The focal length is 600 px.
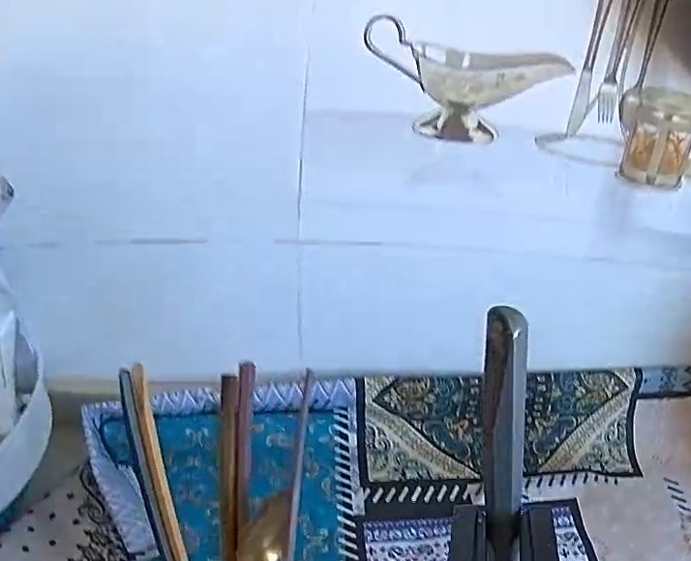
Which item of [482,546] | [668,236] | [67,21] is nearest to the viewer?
[482,546]

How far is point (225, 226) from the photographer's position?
416 mm

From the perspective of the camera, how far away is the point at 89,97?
36.7 centimetres

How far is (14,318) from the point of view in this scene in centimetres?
35.6

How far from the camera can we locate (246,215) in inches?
16.23

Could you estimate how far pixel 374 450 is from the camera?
1.569 ft

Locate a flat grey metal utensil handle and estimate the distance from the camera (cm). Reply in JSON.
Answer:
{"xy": [505, 421], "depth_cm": 11.6}

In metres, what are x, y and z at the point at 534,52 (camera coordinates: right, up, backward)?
(0.111, 0.149, -0.348)

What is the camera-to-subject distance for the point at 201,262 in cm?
43.1

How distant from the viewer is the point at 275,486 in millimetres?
445

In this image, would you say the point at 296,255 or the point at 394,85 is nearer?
the point at 394,85

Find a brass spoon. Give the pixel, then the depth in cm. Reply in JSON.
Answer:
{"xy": [268, 527], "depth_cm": 25.5}

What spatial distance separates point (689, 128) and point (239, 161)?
0.312m

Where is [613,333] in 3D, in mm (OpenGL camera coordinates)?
(220, -41, -454)

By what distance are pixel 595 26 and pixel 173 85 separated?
0.270m

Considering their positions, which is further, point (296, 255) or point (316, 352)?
point (316, 352)

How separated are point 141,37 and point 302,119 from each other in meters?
0.124

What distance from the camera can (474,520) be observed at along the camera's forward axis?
10.8 centimetres

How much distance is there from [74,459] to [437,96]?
0.398 meters
